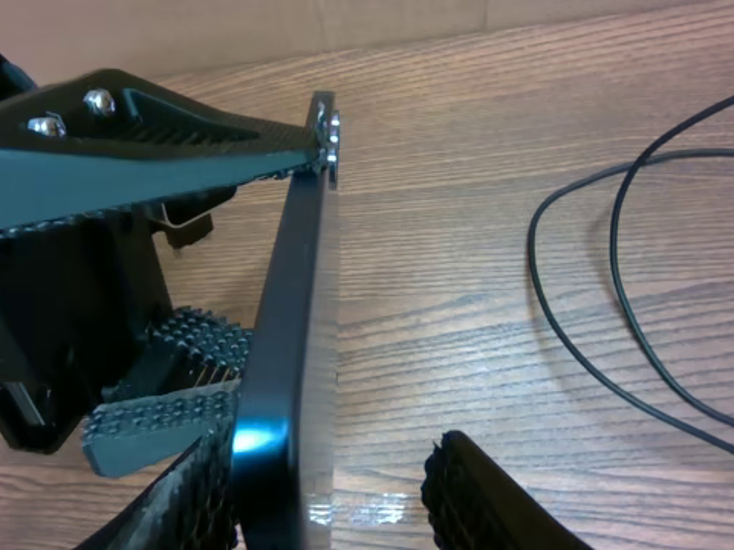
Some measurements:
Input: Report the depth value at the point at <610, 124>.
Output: Roughly 15.7 inches.
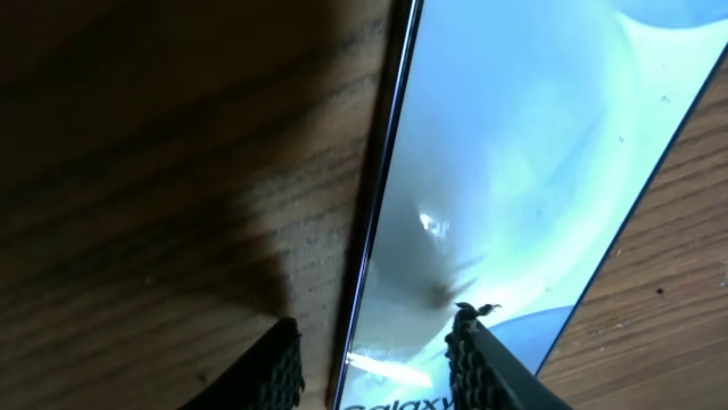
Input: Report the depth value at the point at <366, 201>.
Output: Roughly 3.5 inches.
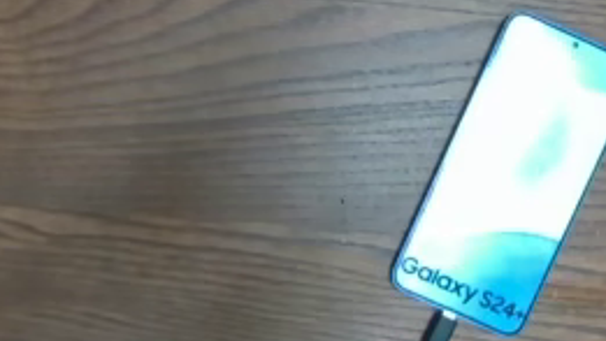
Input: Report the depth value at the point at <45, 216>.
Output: Roughly 15.6 inches.
